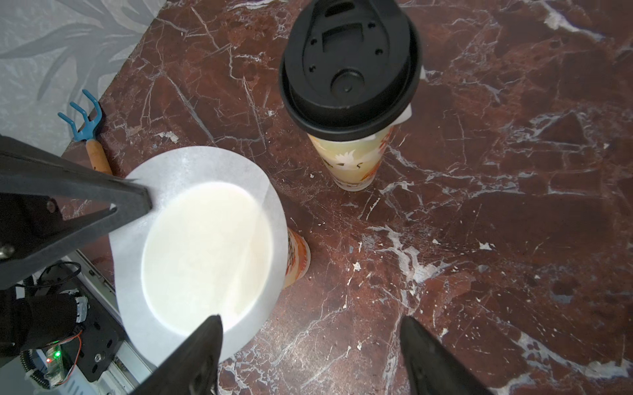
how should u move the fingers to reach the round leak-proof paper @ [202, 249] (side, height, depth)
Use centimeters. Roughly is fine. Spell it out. Seven centimetres left / zero centimetres up / five centimetres forward
